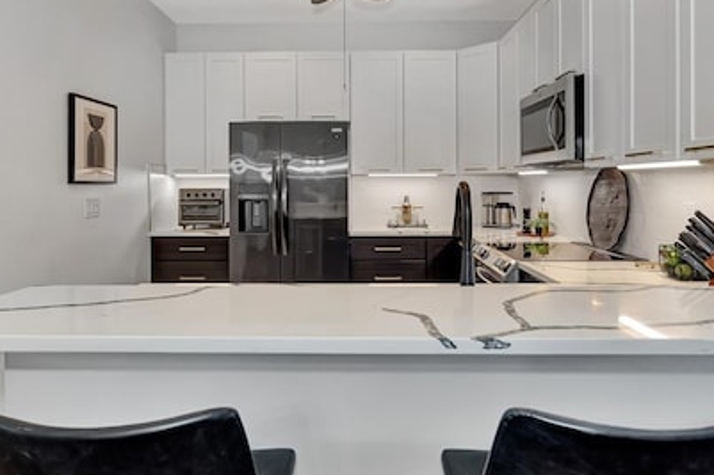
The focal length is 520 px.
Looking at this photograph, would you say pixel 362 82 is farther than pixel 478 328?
Yes

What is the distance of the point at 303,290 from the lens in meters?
1.58

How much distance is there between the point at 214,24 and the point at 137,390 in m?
4.02

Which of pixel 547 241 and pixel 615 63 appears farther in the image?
pixel 547 241

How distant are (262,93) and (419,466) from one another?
3659 mm

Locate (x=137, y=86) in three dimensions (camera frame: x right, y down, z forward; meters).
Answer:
(-1.67, -1.16, 3.89)

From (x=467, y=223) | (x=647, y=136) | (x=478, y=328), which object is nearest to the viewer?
(x=478, y=328)

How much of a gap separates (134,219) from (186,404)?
291 centimetres

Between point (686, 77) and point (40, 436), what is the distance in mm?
2052

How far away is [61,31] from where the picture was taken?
2.81 meters

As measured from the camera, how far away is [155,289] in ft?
5.27

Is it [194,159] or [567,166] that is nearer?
[567,166]

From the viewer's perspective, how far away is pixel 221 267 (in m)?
4.33

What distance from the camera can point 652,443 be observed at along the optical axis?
78 cm

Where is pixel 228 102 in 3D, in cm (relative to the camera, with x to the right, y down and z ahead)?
(-111, -118, 443)

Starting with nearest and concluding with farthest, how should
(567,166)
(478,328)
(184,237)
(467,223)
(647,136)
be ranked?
(478,328) < (467,223) < (647,136) < (567,166) < (184,237)

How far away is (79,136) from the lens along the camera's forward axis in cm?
299

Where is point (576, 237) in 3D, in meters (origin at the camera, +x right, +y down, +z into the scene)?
(1.56, -0.01, 3.77)

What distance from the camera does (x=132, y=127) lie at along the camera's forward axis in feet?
12.6

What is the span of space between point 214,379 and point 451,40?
13.1 ft

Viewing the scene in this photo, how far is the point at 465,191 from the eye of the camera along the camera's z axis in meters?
1.40

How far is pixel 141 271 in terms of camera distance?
418 cm

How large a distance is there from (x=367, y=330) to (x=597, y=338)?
462mm
